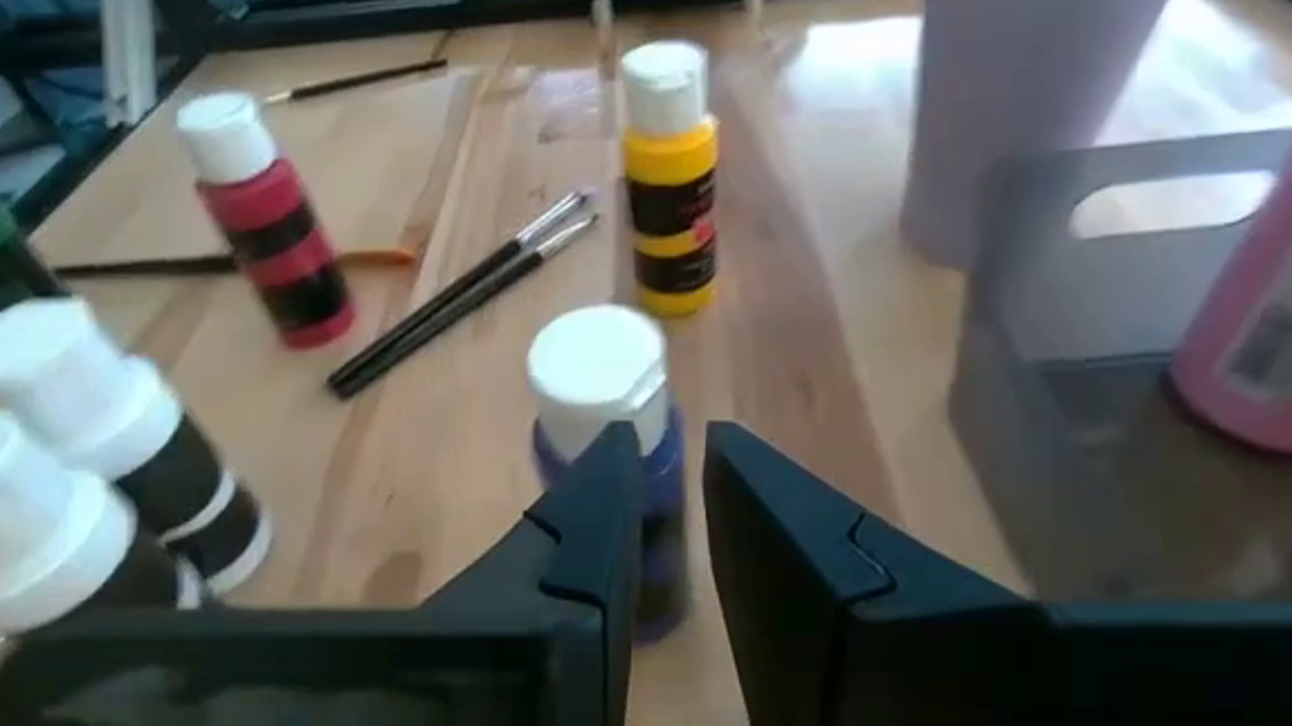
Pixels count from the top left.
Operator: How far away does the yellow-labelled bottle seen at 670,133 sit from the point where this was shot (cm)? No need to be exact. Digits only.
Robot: 24
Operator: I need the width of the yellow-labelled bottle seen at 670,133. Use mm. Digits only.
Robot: 29
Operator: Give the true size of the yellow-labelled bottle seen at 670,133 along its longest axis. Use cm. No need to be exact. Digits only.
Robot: 10
